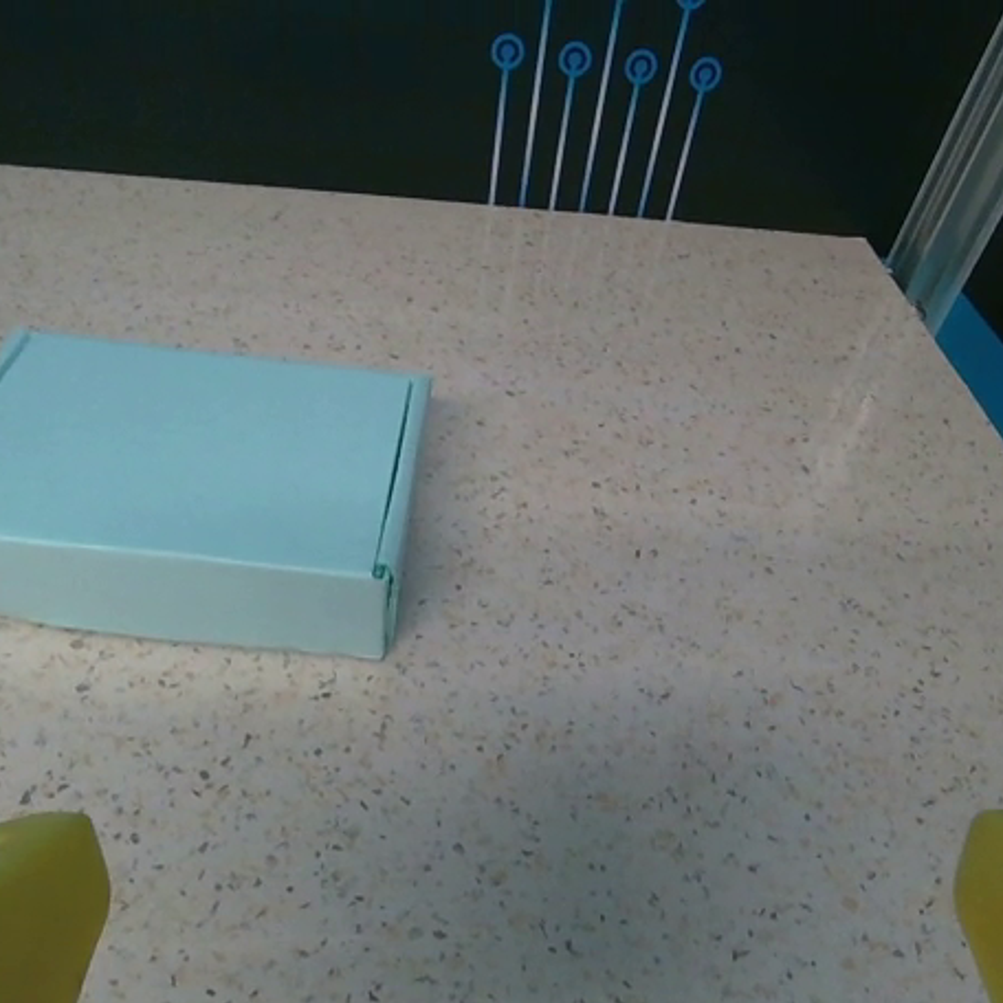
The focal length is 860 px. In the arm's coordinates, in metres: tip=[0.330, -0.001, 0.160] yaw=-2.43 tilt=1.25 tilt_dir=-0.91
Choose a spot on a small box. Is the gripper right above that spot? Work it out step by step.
Small box: at (124, 489)
Where the gripper would land: below the image
Error right in the image ≈ -0.112 m
Error up in the image ≈ 0.160 m
Image right, in the arm's axes = (cos(yaw), sin(yaw)) = (cos(-2.43), sin(-2.43)) = (-0.757, -0.653)
Image up, in the arm's axes = (-sin(yaw), cos(yaw)) = (0.653, -0.757)
Move = error right · image right + error up · image up = -0.112 · (-0.757, -0.653) + 0.160 · (0.653, -0.757) = (0.189, -0.048) m
Target = tip + move = (0.330, -0.001) + (0.189, -0.048) = (0.519, -0.049) m
Distance to move = √(0.189² + (-0.048)²) = 0.195 m
Lined up (within 0.02 m)? 0.195 ≥ 0.02, so no
